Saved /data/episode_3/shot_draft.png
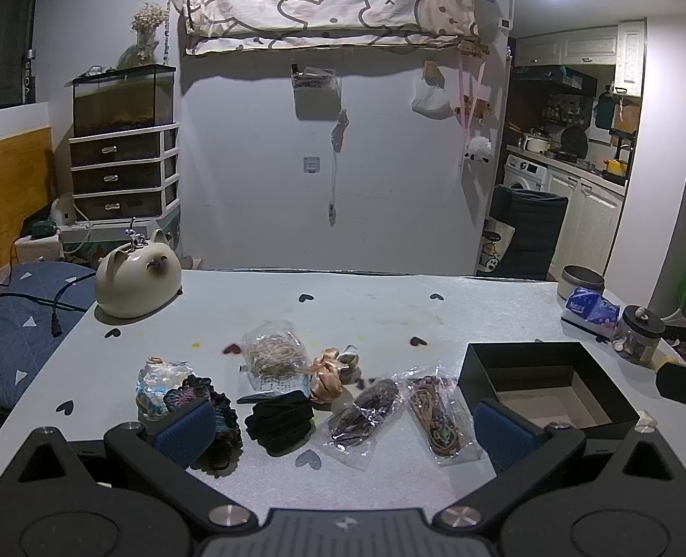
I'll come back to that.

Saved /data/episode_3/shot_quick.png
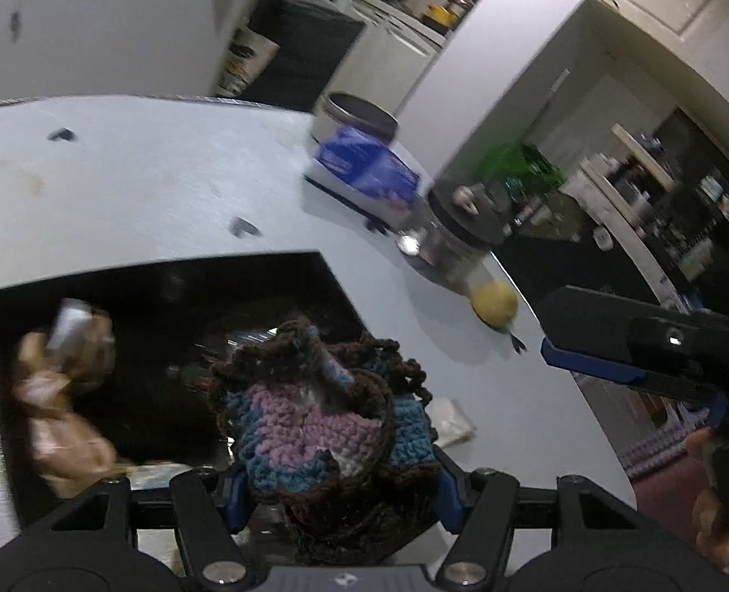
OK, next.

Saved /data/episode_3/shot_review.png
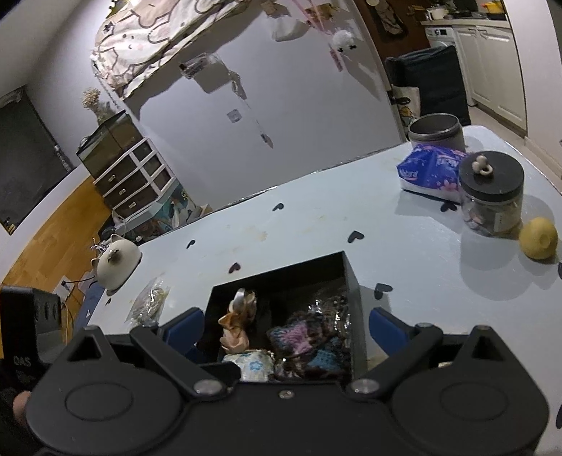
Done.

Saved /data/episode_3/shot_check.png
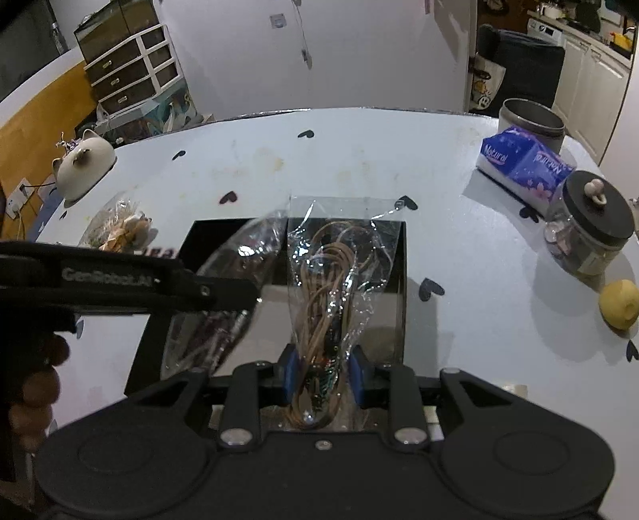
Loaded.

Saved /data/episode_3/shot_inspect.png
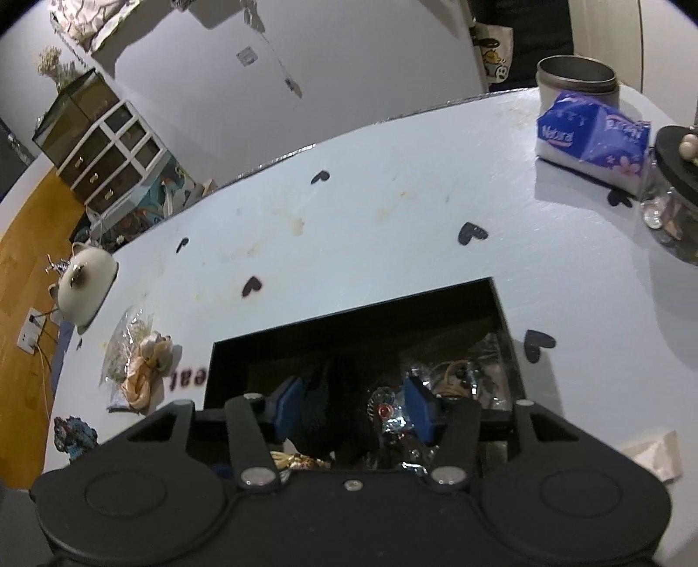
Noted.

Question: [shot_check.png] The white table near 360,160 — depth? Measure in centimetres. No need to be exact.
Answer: Roughly 40cm.

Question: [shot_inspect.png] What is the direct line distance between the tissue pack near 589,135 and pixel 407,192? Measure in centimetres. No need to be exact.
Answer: Roughly 21cm.

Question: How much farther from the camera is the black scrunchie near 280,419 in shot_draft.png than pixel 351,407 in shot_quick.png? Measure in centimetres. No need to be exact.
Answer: 30cm.

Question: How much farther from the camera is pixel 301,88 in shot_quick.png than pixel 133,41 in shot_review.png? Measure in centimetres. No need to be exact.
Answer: 37cm.

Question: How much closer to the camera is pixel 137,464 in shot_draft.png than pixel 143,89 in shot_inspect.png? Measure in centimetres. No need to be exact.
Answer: 72cm.

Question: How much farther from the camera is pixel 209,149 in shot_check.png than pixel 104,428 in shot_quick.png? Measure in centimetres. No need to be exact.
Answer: 32cm.

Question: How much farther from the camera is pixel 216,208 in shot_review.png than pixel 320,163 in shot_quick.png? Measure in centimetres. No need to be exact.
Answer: 110cm.

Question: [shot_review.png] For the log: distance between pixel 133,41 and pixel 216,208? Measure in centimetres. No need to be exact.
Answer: Roughly 106cm.

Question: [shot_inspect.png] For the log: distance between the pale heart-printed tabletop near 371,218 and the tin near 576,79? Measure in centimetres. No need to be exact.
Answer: Roughly 32cm.

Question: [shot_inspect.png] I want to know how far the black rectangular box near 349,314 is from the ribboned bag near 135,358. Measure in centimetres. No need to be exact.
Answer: Roughly 31cm.

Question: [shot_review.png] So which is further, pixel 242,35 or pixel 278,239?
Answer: Pixel 242,35.

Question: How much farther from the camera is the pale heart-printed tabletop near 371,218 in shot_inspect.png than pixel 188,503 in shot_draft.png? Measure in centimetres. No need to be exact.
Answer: 28cm.

